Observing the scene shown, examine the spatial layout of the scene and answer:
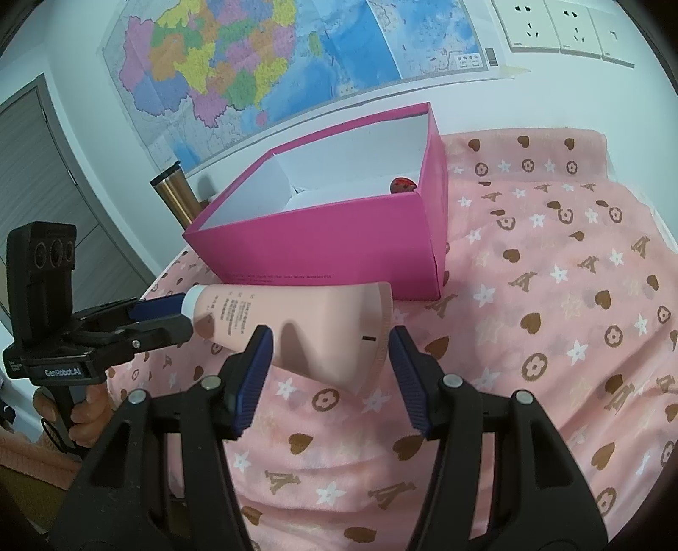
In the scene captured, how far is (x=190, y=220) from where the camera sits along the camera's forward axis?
1.778 feet

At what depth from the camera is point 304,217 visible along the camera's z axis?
0.631 feet

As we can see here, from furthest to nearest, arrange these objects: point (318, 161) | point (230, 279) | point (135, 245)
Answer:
point (135, 245)
point (318, 161)
point (230, 279)

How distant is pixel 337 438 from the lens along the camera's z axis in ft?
0.504

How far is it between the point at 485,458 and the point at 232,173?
663mm

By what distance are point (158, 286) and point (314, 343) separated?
19.67 inches

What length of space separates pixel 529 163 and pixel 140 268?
5.430ft

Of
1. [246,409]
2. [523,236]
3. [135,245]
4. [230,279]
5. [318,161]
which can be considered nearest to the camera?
[246,409]

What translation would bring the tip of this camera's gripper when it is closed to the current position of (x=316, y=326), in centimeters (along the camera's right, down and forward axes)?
(-0.8, -0.7, 0.3)

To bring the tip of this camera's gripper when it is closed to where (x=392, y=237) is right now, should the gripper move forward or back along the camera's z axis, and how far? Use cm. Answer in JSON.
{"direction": "forward", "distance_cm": 4.7}

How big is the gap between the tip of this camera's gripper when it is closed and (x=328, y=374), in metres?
0.018

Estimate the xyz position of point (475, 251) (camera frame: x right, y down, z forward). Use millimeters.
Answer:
(139, -16, 223)

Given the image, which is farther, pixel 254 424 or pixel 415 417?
pixel 254 424

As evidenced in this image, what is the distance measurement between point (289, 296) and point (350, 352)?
48mm

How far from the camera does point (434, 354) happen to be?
0.172 meters

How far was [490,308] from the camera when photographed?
0.177 m

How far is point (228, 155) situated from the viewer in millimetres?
534

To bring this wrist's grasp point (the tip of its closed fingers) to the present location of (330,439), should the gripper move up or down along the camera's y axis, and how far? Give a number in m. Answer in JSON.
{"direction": "down", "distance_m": 0.083}

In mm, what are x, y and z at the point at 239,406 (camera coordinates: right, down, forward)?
(-28, 43, 69)

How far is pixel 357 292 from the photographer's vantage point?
0.433 feet

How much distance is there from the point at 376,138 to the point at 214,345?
358mm

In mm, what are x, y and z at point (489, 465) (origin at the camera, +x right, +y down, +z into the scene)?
(95, 118, 100)

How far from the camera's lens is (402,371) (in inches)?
3.64

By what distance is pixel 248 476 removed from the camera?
5.75 inches

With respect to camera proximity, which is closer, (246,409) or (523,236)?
(246,409)

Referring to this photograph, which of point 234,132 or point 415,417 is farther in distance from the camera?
point 234,132

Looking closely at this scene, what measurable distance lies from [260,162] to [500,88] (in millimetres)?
403
